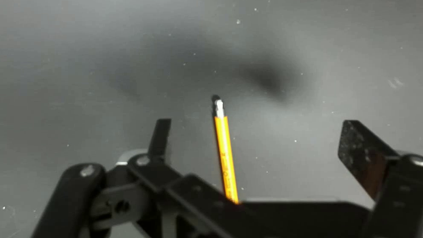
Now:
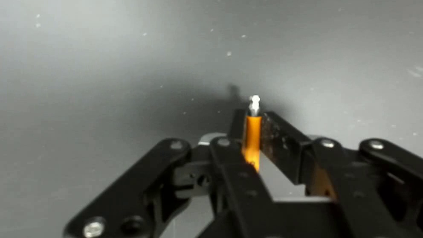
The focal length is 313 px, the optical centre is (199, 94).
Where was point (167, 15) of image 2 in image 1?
out of view
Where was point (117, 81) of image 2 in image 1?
[130, 19]
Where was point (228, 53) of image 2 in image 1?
[238, 21]
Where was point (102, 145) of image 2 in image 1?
[102, 74]
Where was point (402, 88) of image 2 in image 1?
[378, 94]
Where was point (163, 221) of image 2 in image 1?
on the gripper
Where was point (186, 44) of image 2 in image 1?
[202, 2]
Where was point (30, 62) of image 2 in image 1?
out of view
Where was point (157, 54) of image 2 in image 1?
[173, 4]
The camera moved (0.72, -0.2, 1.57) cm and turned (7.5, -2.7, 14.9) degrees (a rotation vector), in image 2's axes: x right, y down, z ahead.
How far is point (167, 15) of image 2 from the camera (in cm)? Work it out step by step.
Match in image 1: out of view, so can't triangulate
Estimated depth ≈ 17.4 cm
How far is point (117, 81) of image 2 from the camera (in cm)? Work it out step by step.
Match in image 1: (130, 19)
Lens distortion: small
Corrected for the turn = (130, 19) rotated by (-7.5, 2.7, -14.9) degrees = (135, 79)
Shift in x = 135 − 117 = 18 px
Pixels from centre = 135 − 199 = -64 px
Depth = (focal length × move right − pixels from centre × move ahead) ÷ shift = (313 × 0.72 − (-64) × 1.57) ÷ 18 = (225.36 − (-100.48)) ÷ 18 = 325.84 ÷ 18 = 18.1 cm
